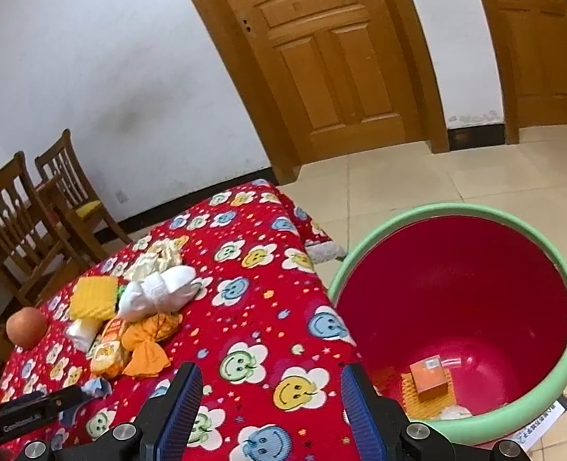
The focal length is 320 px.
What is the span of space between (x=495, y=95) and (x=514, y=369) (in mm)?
1547

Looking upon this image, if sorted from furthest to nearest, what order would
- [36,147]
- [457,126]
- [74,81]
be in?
[36,147] → [74,81] → [457,126]

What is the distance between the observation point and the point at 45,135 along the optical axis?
1811 mm

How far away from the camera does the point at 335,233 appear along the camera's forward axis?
129.6 cm

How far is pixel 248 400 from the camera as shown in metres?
0.190

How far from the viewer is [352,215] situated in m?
1.354

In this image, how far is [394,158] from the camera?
1.654 m

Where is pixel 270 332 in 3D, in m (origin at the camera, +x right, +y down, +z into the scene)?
(-0.010, 0.076, 0.233)

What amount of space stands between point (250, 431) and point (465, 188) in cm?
136.9

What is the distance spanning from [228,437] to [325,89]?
1.798 metres

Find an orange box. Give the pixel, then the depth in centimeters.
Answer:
(430, 378), 35.2 centimeters

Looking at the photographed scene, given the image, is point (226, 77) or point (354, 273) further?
point (226, 77)

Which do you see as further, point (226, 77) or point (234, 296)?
point (226, 77)

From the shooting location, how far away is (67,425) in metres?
0.221

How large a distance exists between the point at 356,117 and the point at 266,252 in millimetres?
1640

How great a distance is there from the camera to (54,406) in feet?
0.537

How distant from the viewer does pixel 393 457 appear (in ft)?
0.201

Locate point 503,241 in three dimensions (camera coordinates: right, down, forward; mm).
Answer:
(226, 1, 275)
